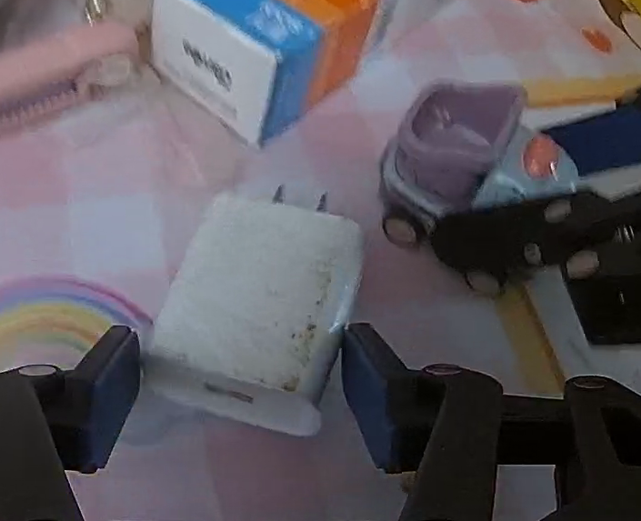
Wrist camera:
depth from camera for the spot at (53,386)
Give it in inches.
Seen from the camera, the spot at (53,386) lies at a depth of 4 in.
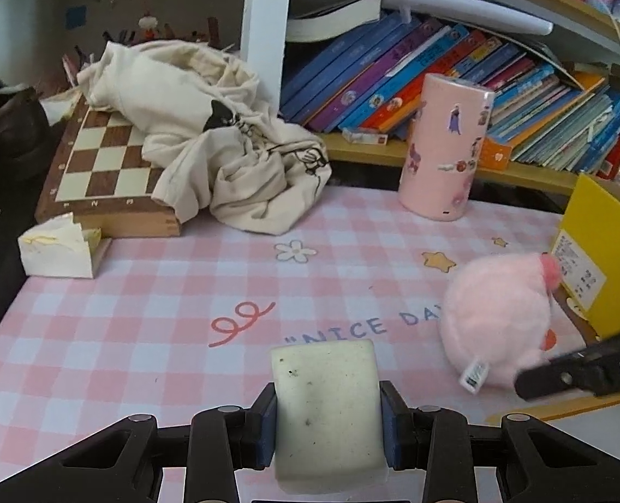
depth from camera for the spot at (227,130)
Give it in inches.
Seen from the camera, the spot at (227,130) lies at a depth of 15 in.
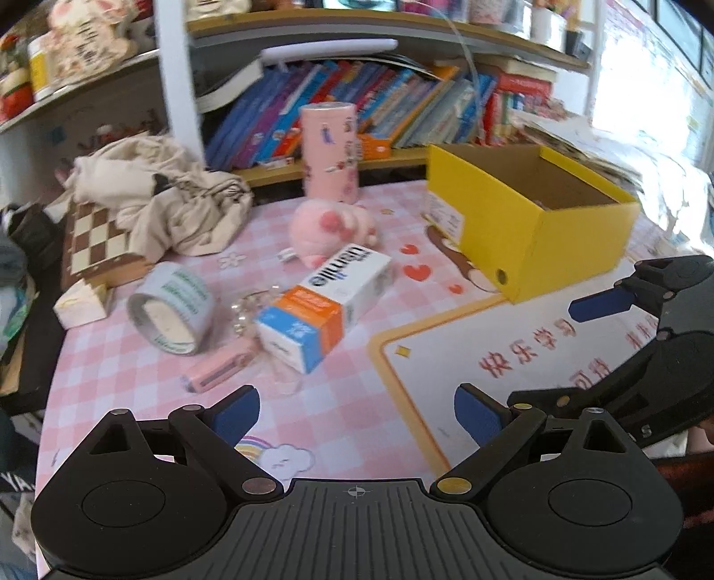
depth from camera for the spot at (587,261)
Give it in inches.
Seen from the camera, the spot at (587,261) lies at a depth of 14 in.
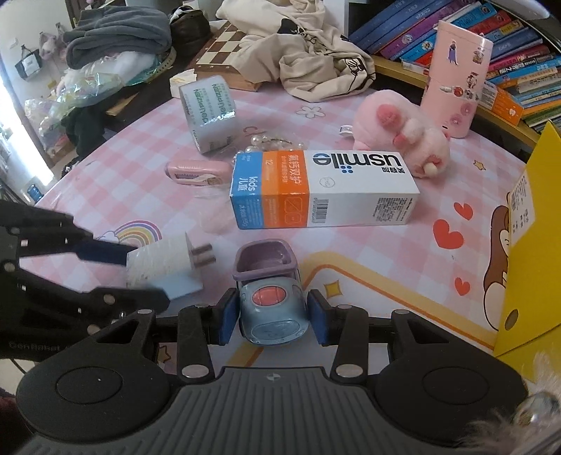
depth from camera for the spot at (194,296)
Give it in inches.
Seen from the camera, the spot at (194,296) lies at a depth of 7 in.
